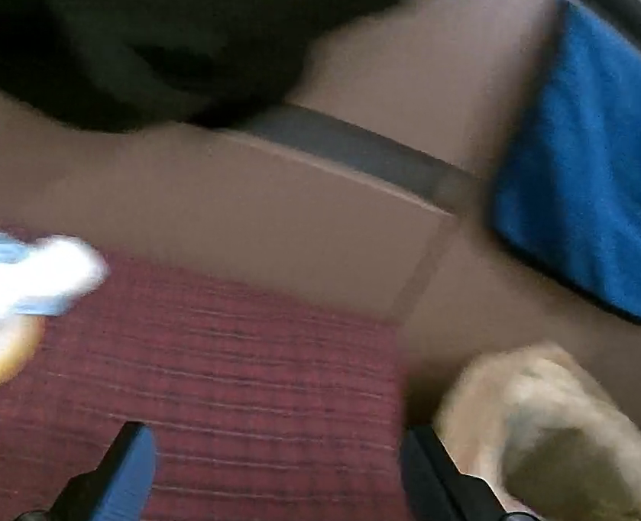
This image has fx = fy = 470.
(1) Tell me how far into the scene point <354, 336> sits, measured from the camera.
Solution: 30 centimeters
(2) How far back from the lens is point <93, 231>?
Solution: 28 centimeters
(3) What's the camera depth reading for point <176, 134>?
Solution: 25 centimeters
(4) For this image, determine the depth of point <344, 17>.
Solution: 19 centimeters
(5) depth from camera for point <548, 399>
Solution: 34 centimeters
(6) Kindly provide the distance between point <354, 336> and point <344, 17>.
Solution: 19 centimeters
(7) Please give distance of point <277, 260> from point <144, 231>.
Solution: 9 centimeters
